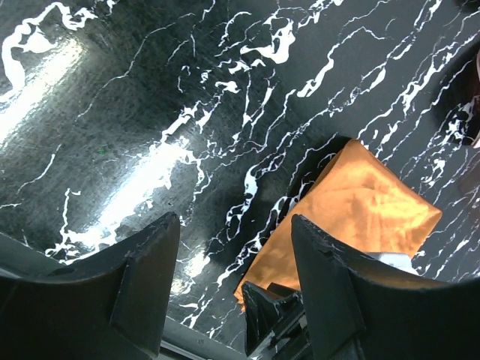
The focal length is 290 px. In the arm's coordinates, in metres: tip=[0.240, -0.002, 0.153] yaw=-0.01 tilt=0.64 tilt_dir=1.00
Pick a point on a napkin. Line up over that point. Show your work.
Napkin: pixel (360, 199)
Where the gripper would land: (182, 155)
Offset right in the image ~ 0.220 m
Offset up in the image ~ -0.071 m
Image right, in the arm's axes = (cos(yaw), sin(yaw)) = (cos(-0.01), sin(-0.01)) = (1.000, -0.010)
Image up, in the arm's axes = (-sin(yaw), cos(yaw)) = (0.010, 1.000)
Move = offset right * image right + offset up * image up = 0.220 * (1.000, -0.010) + (-0.071) * (0.010, 1.000) = (0.219, -0.073) m
Goal = tip + move = (0.240, -0.002) + (0.219, -0.073) = (0.459, -0.075) m
Length of the move = sqrt(0.219**2 + (-0.073)**2) = 0.231 m
Already lined up (within 0.02 m)? 0.231 >= 0.02, so no
